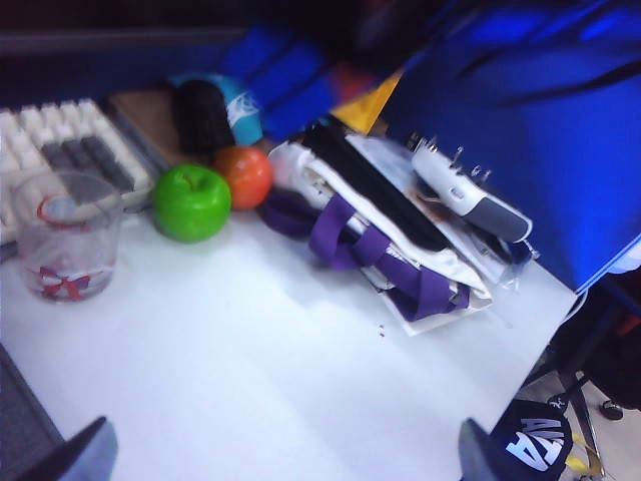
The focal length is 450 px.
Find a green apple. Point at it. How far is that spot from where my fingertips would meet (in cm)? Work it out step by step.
Where the fingertips would meet: pixel (284, 424), depth ≈ 9.5 cm
Green apple: pixel (192, 195), depth ≈ 45.5 cm
Forward = object depth − fingertip depth = 45.5 − 9.5 = 36.0 cm
Right of the fingertips ≈ -12.7 cm
Down from the fingertips ≈ -8.4 cm
Straight-line distance = √(forward² + right² + down²) = √(36.0² + (-12.7)² + (-8.4)²) = 39.1 cm
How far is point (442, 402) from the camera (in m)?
0.475
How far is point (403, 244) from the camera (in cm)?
54.4
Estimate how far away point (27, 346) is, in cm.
36.1
